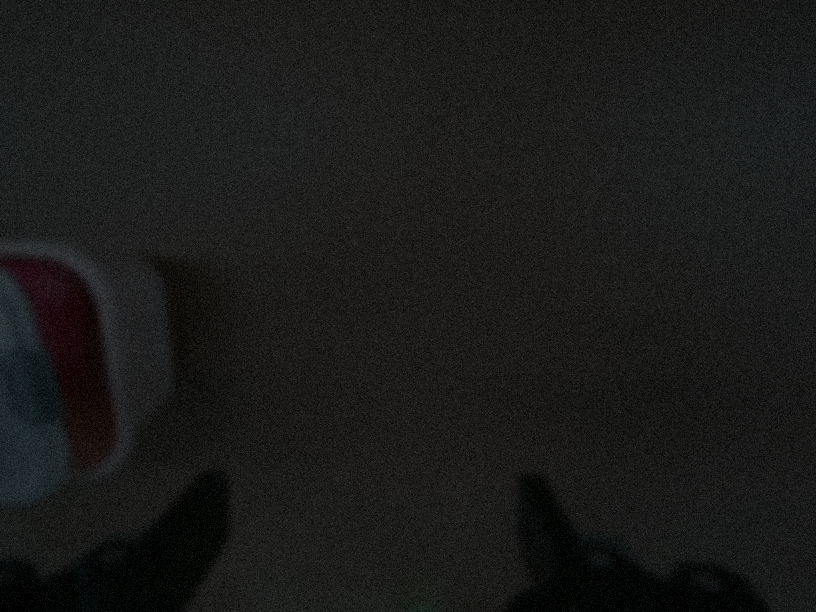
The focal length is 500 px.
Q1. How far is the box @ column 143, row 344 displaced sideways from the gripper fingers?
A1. Left 0.263 m.

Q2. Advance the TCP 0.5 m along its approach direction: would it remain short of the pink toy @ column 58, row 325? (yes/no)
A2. No.

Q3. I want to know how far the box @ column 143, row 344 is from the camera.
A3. 0.507 m.

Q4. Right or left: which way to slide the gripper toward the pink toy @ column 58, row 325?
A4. Left.

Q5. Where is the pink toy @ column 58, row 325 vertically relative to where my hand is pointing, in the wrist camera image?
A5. Up 0.012 m.

